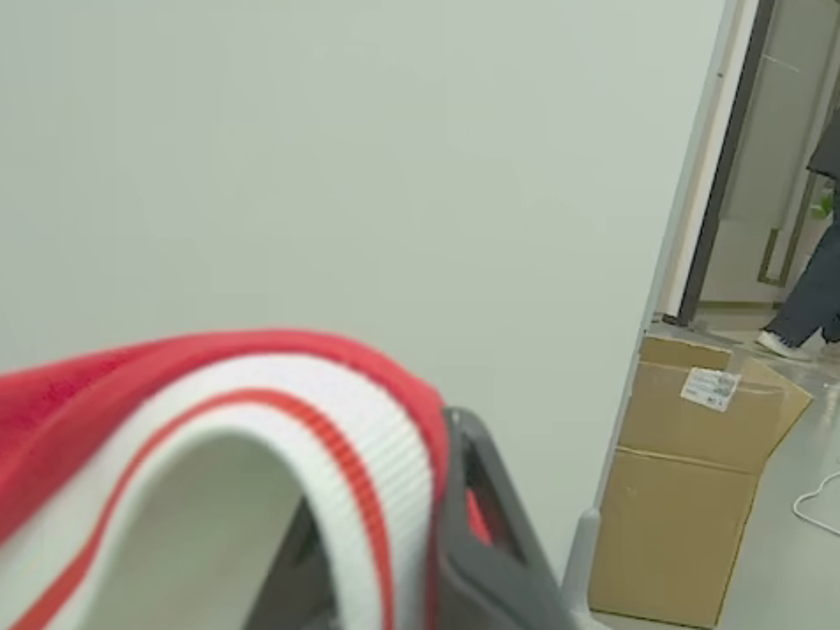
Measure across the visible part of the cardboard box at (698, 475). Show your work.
Real size ≈ 52.0 cm
Edge pixels: (661, 620), (730, 354)
Size in the image = √((730 − 661)² + (620 − 354)²) = 275 px
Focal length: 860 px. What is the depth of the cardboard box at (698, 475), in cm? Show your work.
Distance from the camera = focal length × real size ÷ size in the image = 860 × 52.0 ÷ 275 = 162.6 cm
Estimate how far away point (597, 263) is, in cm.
104.1
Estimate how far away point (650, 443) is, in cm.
154.8
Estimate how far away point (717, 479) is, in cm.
154.1
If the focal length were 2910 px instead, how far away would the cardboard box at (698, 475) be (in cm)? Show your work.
Distance from the camera = focal length × real size ÷ size in the image = 2910 × 52.0 ÷ 275 = 550.3 cm
